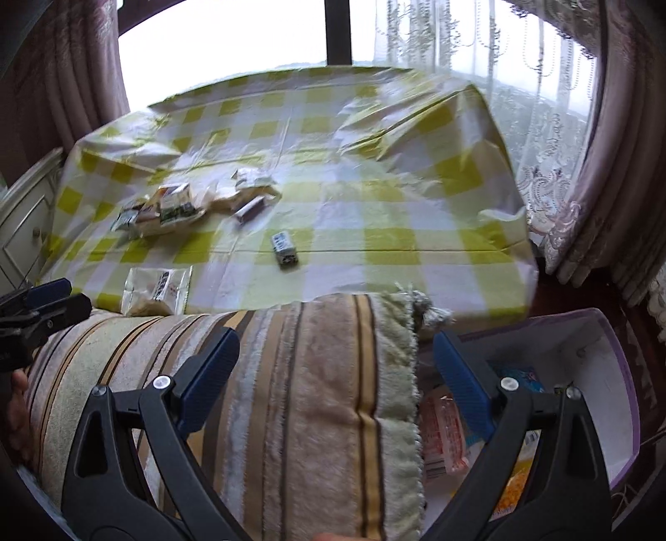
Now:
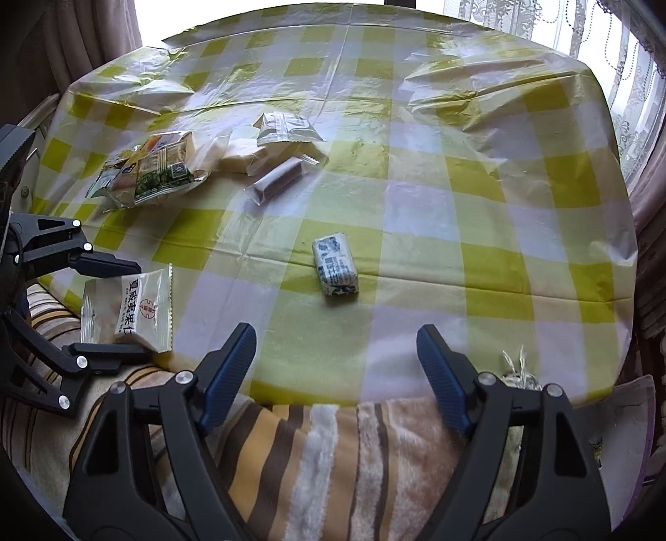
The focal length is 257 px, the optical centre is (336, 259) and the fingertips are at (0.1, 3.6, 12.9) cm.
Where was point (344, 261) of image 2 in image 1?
[287, 242]
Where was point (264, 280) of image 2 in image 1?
[245, 262]
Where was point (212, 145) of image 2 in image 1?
[206, 192]
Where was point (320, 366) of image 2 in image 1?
[277, 298]
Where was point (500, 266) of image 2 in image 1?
[393, 238]
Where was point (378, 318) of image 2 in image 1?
[310, 272]
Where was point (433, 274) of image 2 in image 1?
[345, 247]
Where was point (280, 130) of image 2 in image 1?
[249, 179]
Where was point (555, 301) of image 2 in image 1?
[442, 253]
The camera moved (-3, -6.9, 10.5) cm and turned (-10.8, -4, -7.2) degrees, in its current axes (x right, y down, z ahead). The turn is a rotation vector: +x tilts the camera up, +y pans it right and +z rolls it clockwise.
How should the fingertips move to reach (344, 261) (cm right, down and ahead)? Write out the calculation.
In image 1: (287, 242)
Lens distortion: small
Without the rotation = (287, 242) rotated by (10.8, 4, 7.2) degrees = (310, 188)
Disparity in y = 188 - 261 = -73 px
Pixels from centre = 188 - 259 = -71 px
Depth = (focal length · move down - pixels from centre · move ahead) / disparity = (257 · (-6.9) - (-71) · 10.5) / (-73) = (-1773.3 - (-745.5)) / (-73) = -1027.8 / (-73) = 14.1 cm
Right of the camera = (x - centre x) · depth / focal length = (344 - 336) · 14.1 / 257 = 0.4 cm
Down from the camera = (y - centre y) · depth / focal length = (261 - 259) · 14.1 / 257 = 0.1 cm
Offset = (right, down, depth) - fingertips = (0.4, 0.1, 14.1) - (0.1, 3.6, 12.9) = (0.3, -3.5, 1.2) cm
Between the fingers? no
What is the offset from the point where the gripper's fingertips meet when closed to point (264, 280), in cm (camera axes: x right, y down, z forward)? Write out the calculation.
In image 1: (245, 262)
Lens distortion: small
Without the rotation = (245, 262) rotated by (10.8, 4, 7.2) degrees = (267, 203)
Disparity in y = 203 - 280 = -77 px
Pixels from centre = 203 - 259 = -56 px
Depth = (focal length · move down - pixels from centre · move ahead) / disparity = (257 · (-6.9) - (-56) · 10.5) / (-77) = (-1773.3 - (-588)) / (-77) = -1185.3 / (-77) = 15.4 cm
Right of the camera = (x - centre x) · depth / focal length = (264 - 336) · 15.4 / 257 = -4.3 cm
Down from the camera = (y - centre y) · depth / focal length = (280 - 259) · 15.4 / 257 = 1.3 cm
Offset = (right, down, depth) - fingertips = (-4.3, 1.3, 15.4) - (0.1, 3.6, 12.9) = (-4.4, -2.3, 2.5) cm
Between the fingers? no
